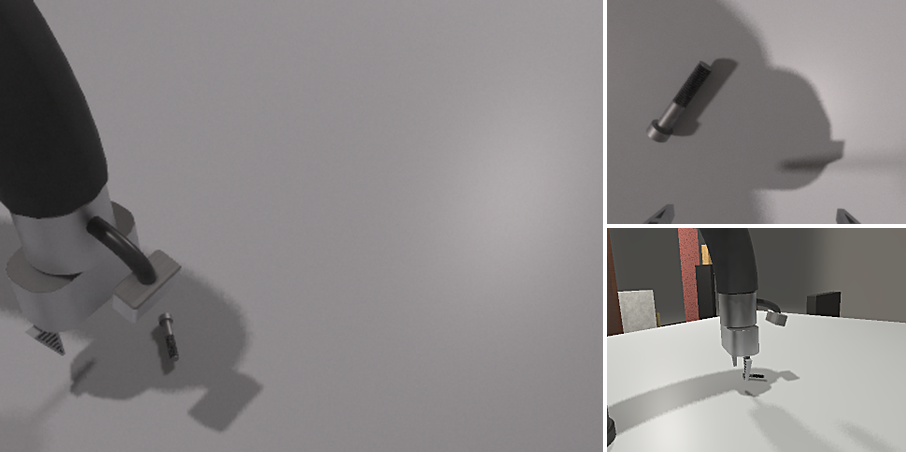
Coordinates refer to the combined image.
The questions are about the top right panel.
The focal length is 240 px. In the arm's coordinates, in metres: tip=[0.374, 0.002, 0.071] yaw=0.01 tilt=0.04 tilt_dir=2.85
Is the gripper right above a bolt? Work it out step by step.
Bolt: pixel (678, 104)
Spot straight below the gripper: (758, 172)
Gap right in the image ≈ -0.042 m
Gap up in the image ≈ 0.042 m
Image right, in the arm's axes = (cos(yaw), sin(yaw)) = (cos(0.01), sin(0.01)) = (1.000, 0.010)
Image up, in the arm's axes = (-sin(yaw), cos(yaw)) = (-0.010, 1.000)
Move = gap right × image right + gap up × image up = -0.042 × (1.000, 0.010) + 0.042 × (-0.010, 1.000) = (-0.042, 0.042) m
Target = tip + move = (0.374, 0.002) + (-0.042, 0.042) = (0.332, 0.044) m
Distance to move = √((-0.042)² + 0.042²) = 0.059 m
Lined up (within 0.02 m)? 0.059 ≥ 0.02, so no
